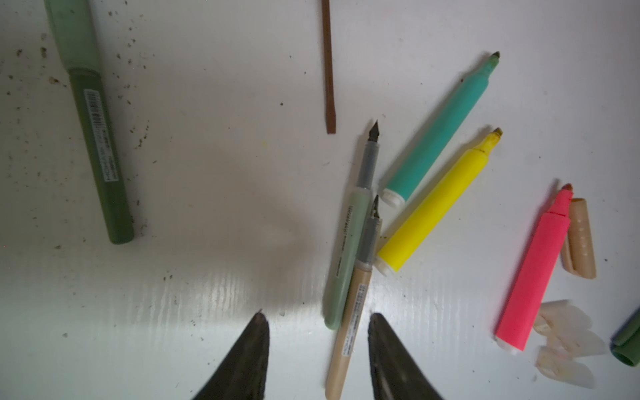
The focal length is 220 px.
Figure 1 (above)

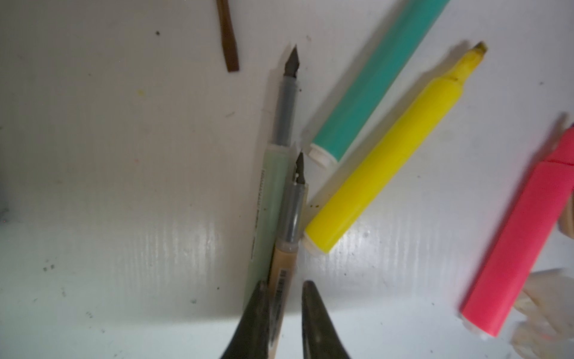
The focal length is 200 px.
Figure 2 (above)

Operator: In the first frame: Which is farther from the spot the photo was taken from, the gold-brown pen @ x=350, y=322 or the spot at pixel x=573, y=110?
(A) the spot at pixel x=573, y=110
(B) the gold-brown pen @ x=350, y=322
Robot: A
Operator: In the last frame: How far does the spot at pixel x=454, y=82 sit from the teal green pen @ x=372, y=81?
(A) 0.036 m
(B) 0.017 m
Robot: A
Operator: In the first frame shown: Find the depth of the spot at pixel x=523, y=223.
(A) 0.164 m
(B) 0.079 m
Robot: A
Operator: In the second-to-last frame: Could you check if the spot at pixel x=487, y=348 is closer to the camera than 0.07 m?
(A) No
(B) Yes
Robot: A
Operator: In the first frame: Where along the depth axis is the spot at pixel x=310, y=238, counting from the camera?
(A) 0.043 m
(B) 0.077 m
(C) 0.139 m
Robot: C
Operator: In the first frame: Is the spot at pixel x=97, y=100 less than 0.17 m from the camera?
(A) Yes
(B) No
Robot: A
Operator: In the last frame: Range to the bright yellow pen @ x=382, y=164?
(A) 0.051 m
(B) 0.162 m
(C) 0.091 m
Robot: C
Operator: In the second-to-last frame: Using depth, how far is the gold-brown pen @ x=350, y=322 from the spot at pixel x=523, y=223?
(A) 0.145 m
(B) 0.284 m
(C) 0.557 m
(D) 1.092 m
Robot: A
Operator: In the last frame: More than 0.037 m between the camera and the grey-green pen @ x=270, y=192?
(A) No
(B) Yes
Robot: B
